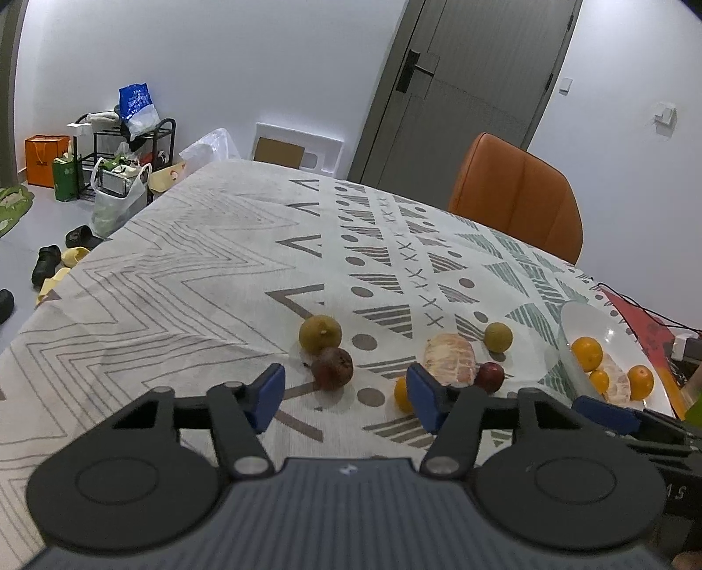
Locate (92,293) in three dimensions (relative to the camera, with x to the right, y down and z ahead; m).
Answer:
(-0.182, 0.001, 0.180)

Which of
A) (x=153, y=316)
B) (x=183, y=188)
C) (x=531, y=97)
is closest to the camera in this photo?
(x=153, y=316)

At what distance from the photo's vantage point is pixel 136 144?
4.398 feet

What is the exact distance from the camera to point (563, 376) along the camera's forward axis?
0.26m

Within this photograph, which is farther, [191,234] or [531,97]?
[531,97]

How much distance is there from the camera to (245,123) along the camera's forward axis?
147.2 cm

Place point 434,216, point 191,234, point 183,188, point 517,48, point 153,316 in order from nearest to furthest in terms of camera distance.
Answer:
1. point 153,316
2. point 191,234
3. point 183,188
4. point 434,216
5. point 517,48

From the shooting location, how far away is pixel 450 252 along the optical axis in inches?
14.45

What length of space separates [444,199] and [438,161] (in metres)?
0.22

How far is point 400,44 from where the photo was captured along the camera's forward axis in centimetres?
123.3

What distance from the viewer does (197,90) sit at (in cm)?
133.5

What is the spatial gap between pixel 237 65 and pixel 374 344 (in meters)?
1.67

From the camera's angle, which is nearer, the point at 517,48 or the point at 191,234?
the point at 191,234

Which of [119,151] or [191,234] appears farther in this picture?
[119,151]

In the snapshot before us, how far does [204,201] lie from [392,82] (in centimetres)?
144.7

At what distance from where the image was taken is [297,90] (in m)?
1.38

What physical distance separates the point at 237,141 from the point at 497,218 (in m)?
1.37

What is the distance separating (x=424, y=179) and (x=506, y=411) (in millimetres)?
1751

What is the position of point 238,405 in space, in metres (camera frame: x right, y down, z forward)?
(-0.031, 0.032, 0.084)

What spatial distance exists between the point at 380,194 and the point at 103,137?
6.235ft

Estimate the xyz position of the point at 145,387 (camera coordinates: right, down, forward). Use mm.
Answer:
(-112, 52, 149)

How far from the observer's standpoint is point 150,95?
1.30 metres

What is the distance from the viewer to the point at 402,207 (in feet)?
1.54
